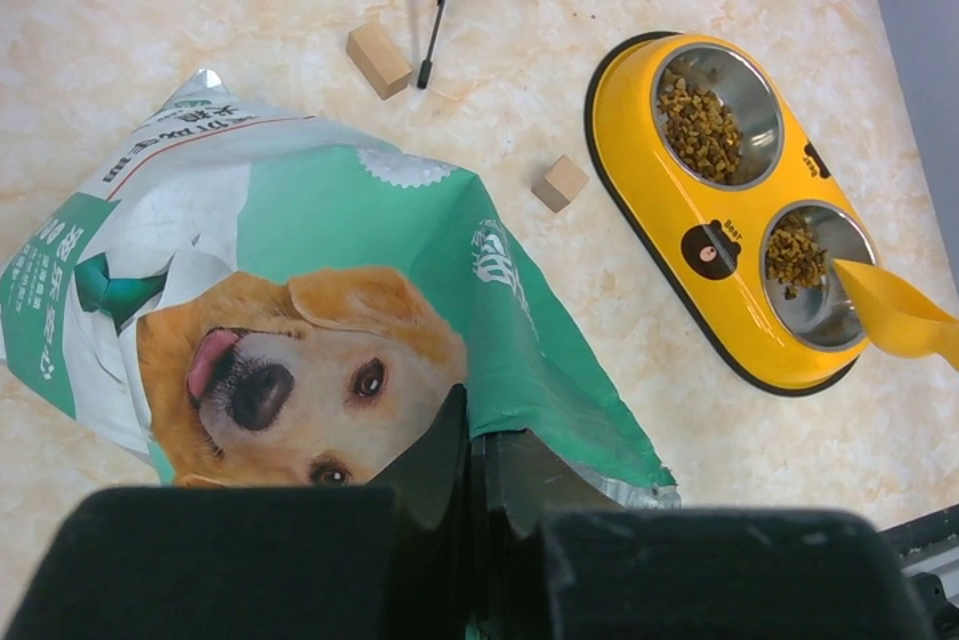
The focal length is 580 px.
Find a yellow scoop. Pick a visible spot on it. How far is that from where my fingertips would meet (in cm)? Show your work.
Where the fingertips would meet: at (481, 395), depth ≈ 14.9 cm
Yellow scoop: at (913, 330), depth ≈ 42.3 cm
Forward = object depth - fingertip depth = 42.3 - 14.9 = 27.4 cm
Right of the fingertips ≈ 32.1 cm
Down from the fingertips ≈ -1.2 cm
Straight-line distance = sqrt(forward^2 + right^2 + down^2) = sqrt(27.4^2 + 32.1^2 + (-1.2)^2) = 42.2 cm
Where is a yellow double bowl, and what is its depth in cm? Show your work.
Position in the image: (790, 343)
Edges: (626, 41), (846, 370)
Apparent size = sqrt((846 - 626)^2 + (370 - 41)^2) = 396 px
Real size ≈ 36.7 cm
Depth = focal length * real size / apparent size = 580 * 36.7 / 396 = 53.8 cm
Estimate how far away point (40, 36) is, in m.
0.40
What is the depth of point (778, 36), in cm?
60.7
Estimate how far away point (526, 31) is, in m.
0.52
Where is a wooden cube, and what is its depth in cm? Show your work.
Position in the image: (560, 186)
Edges: (544, 201), (577, 167)
Apparent size = sqrt((577 - 544)^2 + (201 - 167)^2) = 47 px
Real size ≈ 3.9 cm
Depth = focal length * real size / apparent size = 580 * 3.9 / 47 = 48.1 cm
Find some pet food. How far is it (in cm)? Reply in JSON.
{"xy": [701, 127], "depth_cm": 53.8}
